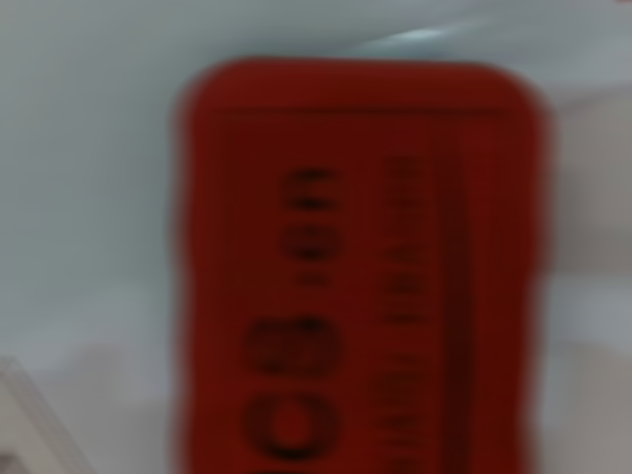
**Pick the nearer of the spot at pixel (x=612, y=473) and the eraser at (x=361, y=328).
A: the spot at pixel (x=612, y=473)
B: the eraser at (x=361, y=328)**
B

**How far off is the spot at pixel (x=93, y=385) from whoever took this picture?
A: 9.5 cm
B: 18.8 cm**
B

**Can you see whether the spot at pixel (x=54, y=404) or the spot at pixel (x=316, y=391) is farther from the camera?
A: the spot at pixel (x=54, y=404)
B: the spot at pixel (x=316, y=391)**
A

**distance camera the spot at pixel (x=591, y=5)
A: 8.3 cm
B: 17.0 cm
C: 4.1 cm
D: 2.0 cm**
B

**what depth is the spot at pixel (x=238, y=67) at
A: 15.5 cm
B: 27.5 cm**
A

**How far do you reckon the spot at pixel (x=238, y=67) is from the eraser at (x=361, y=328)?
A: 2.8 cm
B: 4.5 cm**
B

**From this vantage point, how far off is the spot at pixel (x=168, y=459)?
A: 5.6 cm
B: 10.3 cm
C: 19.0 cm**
C

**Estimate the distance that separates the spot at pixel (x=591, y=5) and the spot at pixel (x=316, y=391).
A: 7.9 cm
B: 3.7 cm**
A

